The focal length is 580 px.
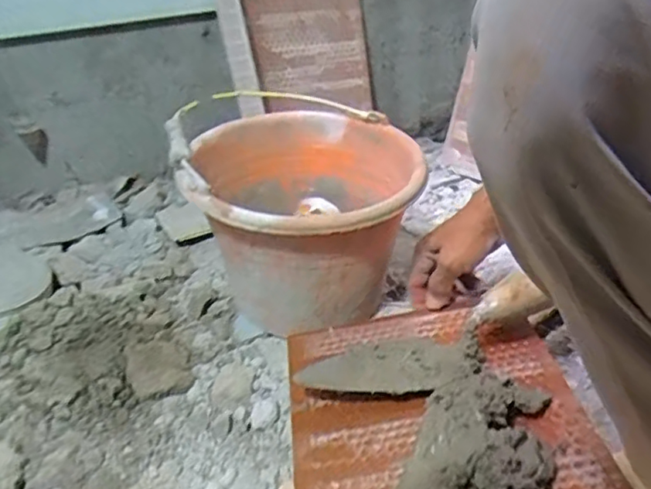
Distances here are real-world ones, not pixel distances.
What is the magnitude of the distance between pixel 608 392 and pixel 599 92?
191mm

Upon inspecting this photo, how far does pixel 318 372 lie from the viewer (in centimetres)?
53.4

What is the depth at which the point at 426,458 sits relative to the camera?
43.1 centimetres

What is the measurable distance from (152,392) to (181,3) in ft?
2.23

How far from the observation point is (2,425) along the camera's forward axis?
1.954 feet

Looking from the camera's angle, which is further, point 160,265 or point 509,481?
point 160,265

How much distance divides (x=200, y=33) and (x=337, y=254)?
2.279 ft

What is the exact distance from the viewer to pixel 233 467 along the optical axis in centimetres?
56.1

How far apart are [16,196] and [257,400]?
78.2 cm

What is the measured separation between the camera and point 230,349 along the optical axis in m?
0.69

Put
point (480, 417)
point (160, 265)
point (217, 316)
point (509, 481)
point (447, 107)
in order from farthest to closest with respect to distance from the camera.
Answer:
1. point (447, 107)
2. point (160, 265)
3. point (217, 316)
4. point (480, 417)
5. point (509, 481)

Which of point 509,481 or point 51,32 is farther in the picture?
point 51,32

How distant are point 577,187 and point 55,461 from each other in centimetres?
54.5

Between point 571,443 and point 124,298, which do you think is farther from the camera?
point 124,298

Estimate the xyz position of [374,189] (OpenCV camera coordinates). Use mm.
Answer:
(65, -72, 768)

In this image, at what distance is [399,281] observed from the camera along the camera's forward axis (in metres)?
0.80

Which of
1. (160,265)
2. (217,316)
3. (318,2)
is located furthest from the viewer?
(318,2)

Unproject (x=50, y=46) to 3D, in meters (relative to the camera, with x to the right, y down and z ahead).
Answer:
(-0.449, -0.323, 0.951)

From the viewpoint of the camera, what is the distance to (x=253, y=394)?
0.63 metres

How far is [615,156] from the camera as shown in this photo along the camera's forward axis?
0.21m

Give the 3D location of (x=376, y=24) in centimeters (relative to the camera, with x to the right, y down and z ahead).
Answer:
(10.2, -44.3, 117.1)

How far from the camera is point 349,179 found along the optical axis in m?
0.80

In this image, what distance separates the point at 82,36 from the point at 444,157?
0.66m
